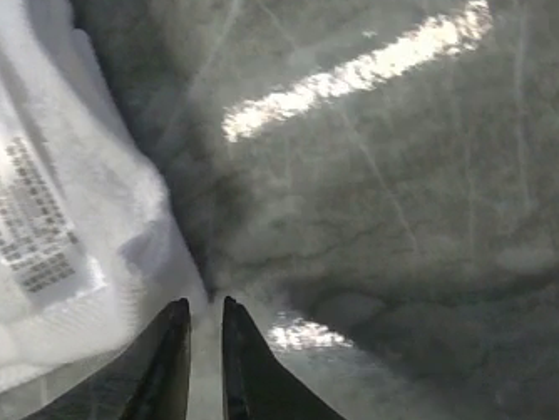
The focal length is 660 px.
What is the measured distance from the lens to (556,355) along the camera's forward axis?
4.94 inches

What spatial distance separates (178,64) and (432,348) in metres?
0.088

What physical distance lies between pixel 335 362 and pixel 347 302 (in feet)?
0.052

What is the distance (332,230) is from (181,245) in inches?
1.46

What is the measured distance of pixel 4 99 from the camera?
0.159 metres

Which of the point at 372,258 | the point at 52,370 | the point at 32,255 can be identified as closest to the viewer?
the point at 372,258

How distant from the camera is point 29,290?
0.562ft

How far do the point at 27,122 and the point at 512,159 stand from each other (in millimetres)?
110

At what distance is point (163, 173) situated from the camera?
0.554 feet

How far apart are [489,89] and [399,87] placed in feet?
0.056

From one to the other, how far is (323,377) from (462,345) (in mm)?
35

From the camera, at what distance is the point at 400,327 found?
0.142 m

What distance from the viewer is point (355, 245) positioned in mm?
143

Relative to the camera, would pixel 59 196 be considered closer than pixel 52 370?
Yes

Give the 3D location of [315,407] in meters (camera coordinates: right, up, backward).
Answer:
(0.005, -0.027, -0.088)

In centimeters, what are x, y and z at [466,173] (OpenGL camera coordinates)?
(3.5, 0.7, -12.8)

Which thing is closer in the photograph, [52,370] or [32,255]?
[32,255]

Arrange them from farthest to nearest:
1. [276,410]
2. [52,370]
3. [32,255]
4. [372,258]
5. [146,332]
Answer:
[52,370] > [32,255] > [372,258] > [146,332] > [276,410]

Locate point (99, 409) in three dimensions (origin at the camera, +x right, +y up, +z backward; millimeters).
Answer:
(-24, -26, -84)

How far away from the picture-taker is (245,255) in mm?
160

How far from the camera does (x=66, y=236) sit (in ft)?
0.529

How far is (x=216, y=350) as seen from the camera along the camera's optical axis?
0.564ft

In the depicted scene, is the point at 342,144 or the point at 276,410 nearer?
the point at 276,410
